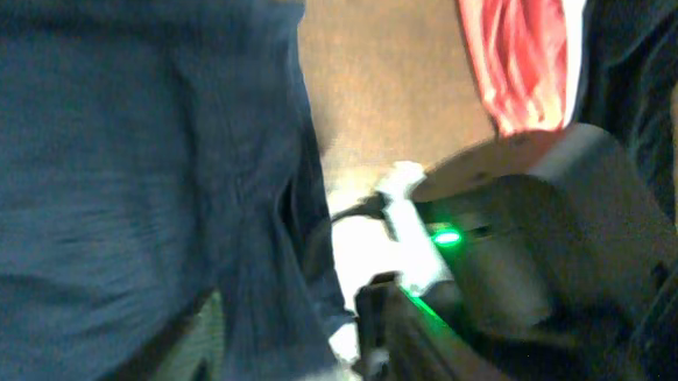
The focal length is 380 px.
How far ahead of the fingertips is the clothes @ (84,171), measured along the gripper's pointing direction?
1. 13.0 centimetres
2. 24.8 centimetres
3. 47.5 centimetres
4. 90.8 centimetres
1.
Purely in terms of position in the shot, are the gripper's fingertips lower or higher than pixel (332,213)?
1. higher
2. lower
2.
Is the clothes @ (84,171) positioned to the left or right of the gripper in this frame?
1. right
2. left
2.
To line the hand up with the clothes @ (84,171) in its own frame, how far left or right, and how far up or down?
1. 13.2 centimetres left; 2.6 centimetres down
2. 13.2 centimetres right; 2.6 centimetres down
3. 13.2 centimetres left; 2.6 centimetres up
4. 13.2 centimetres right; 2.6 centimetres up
1.
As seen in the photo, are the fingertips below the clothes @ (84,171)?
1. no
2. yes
2.
